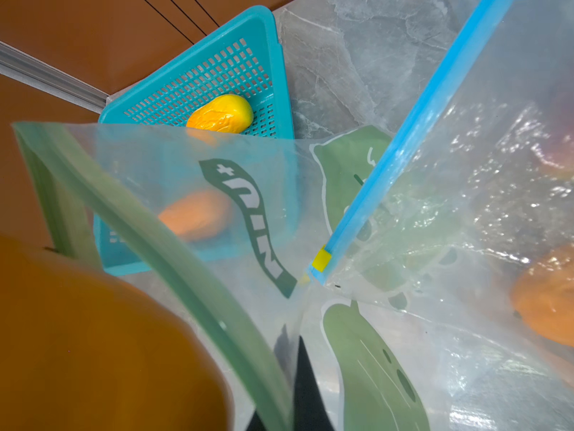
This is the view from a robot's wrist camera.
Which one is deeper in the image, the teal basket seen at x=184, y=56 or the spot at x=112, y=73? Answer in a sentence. Of the spot at x=112, y=73 and the teal basket seen at x=184, y=56, the more remote from the camera is the spot at x=112, y=73.
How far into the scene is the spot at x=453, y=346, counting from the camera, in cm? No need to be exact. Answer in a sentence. The spot at x=453, y=346 lies at roughly 25 centimeters from the camera.
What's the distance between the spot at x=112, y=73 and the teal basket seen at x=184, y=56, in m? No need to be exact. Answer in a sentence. The distance from the spot at x=112, y=73 to the teal basket seen at x=184, y=56 is 0.37 meters.
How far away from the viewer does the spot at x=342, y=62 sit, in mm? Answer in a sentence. The spot at x=342, y=62 appears at a camera distance of 334 millimeters.
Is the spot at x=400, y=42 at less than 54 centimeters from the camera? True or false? true
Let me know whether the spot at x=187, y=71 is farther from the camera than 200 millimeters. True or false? true
